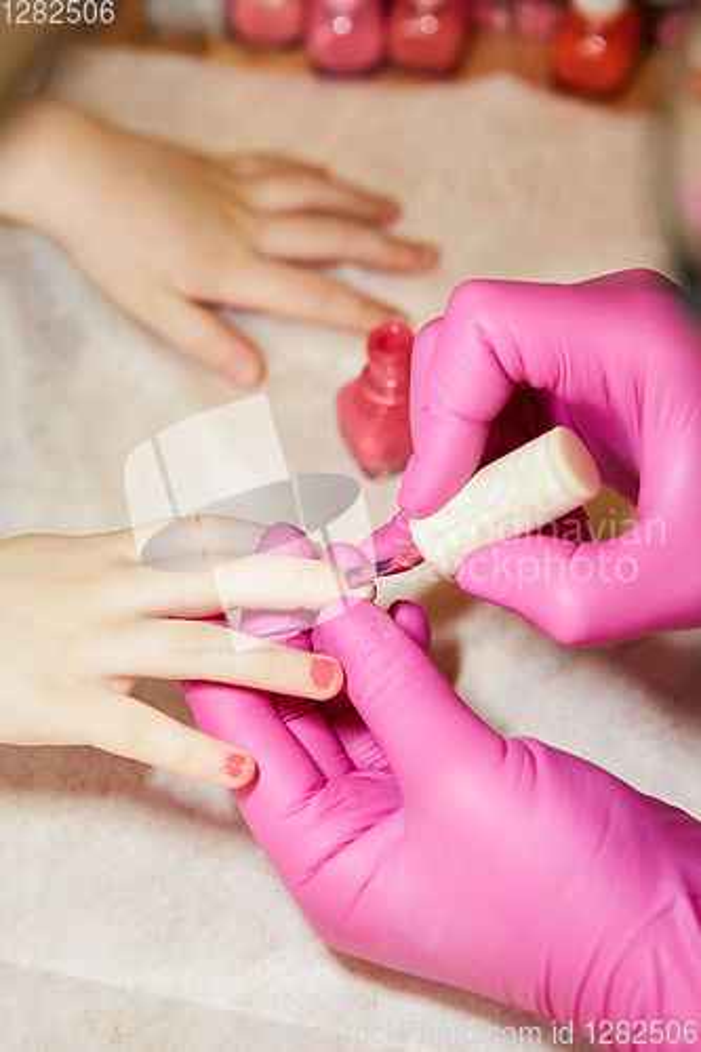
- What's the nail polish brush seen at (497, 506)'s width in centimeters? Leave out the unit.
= 1.6
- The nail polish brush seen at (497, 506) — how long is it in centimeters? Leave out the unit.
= 5.9
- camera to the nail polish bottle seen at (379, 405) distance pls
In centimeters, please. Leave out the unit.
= 38.9
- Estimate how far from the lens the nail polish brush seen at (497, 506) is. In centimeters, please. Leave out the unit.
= 30.7
